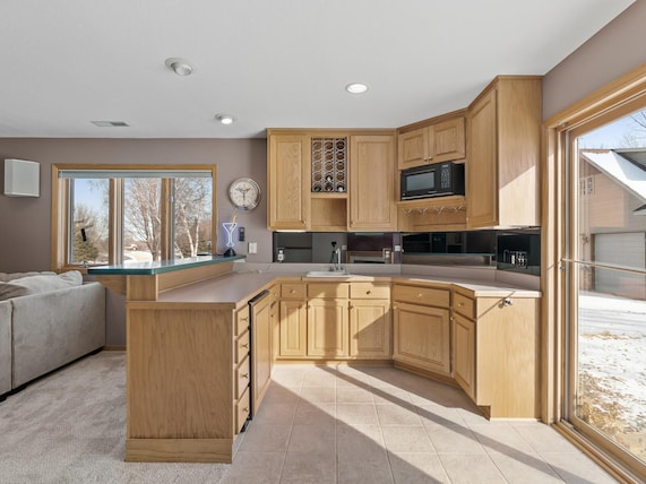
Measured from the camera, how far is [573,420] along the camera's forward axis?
2.17 metres

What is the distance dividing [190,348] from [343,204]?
2295mm

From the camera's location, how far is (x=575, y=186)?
2183 mm

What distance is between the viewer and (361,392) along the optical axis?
274cm

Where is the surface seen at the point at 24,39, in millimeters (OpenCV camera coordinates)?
(-1676, -1143, 2006)

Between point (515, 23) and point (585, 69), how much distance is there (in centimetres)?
57

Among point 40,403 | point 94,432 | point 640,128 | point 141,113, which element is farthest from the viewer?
point 141,113

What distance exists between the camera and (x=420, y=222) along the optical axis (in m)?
3.57

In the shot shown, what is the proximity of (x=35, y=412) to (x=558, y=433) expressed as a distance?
11.7 ft

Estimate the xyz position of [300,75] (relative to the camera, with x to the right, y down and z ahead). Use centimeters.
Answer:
(-15, -115, 236)

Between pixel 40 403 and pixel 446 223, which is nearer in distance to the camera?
pixel 40 403

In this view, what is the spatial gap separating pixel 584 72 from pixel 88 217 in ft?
15.7

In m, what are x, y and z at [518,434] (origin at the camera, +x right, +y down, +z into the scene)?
(1.25, 1.23, 2.13)

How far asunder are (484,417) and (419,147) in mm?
2334

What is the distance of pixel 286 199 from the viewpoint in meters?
3.53

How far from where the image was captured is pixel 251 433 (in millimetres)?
2195

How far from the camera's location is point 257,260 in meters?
3.86

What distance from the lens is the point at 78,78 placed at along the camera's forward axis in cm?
248

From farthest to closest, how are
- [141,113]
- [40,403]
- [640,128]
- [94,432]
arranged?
[141,113] > [40,403] > [94,432] > [640,128]

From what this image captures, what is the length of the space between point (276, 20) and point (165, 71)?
99 cm

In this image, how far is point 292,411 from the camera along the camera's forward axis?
8.14ft

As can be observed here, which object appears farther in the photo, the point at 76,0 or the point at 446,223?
the point at 446,223

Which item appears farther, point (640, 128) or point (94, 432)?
point (94, 432)
